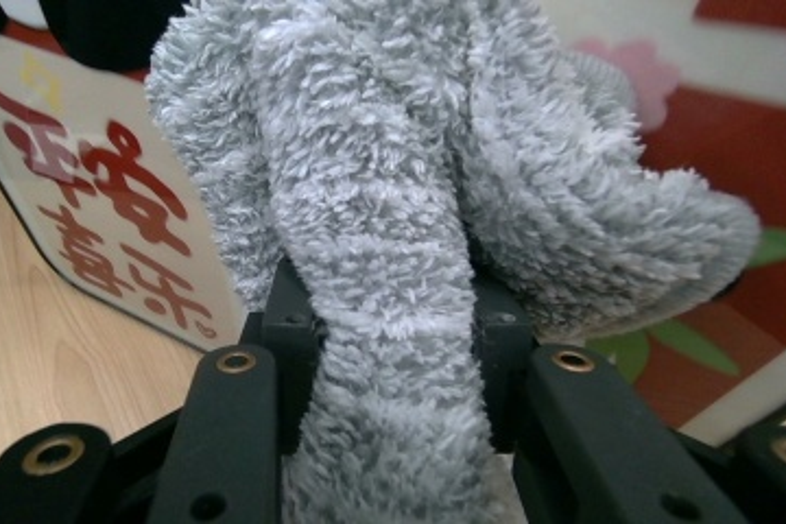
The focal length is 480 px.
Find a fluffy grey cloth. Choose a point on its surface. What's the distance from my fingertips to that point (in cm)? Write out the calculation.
Where the fingertips would meet: at (374, 289), depth ≈ 11.2 cm
Fluffy grey cloth: at (422, 186), depth ≈ 7.8 cm
Ahead = object depth - fingertip depth = 7.8 - 11.2 = -3.4 cm
Right of the fingertips ≈ 0.5 cm
Down from the fingertips ≈ -1.9 cm
Total distance = sqrt(ahead^2 + right^2 + down^2) = sqrt((-3.4)^2 + 0.5^2 + (-1.9)^2) = 3.9 cm
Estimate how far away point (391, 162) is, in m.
0.077
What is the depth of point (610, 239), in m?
0.072
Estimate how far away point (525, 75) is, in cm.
7.2
